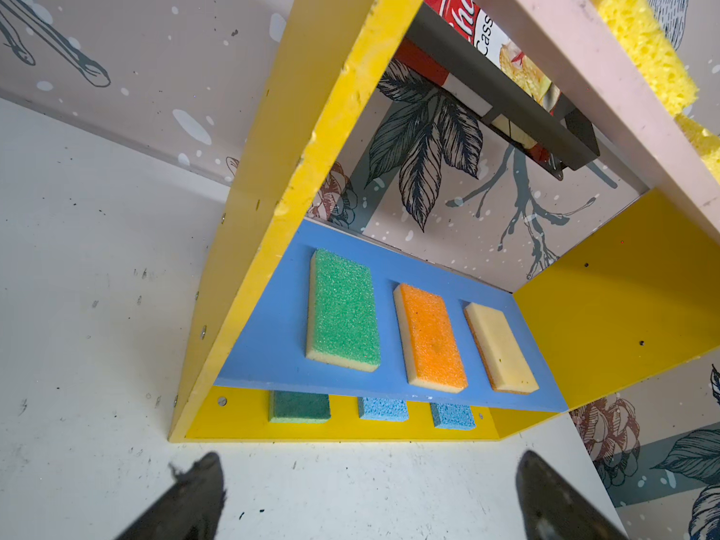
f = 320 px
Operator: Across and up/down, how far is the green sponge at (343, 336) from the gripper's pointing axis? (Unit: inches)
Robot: To center the green sponge at (343, 336) on the tool axis, the gripper moves 0.8 in to the left and 3.5 in down.
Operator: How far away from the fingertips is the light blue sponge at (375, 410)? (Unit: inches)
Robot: The fingertips are 14.3 in from the light blue sponge at (375, 410).
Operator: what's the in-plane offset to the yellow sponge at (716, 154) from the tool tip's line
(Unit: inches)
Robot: I'd say 7.8 in to the right and 2.6 in up.
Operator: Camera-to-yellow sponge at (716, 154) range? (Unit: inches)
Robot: 7.1 in.
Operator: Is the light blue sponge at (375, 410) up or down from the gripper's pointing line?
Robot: In the gripper's frame, the vertical direction toward the light blue sponge at (375, 410) is down.
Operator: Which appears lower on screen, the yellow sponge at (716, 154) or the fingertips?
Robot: In the picture, the fingertips appear lower than the yellow sponge at (716, 154).
